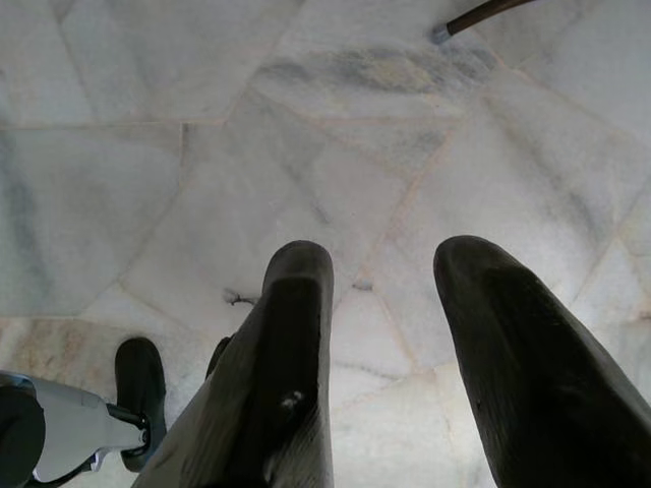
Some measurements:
> Depth reading at the point at [399, 297] in centimetres?
64.7
> Depth reading at the point at [570, 248] in centimetres?
65.5
> Depth reading at the point at [168, 18] in centimetres?
67.8
> Depth reading at the point at [328, 161] in centimetres?
66.0
> Depth reading at the point at [45, 245] in centimetres?
65.9
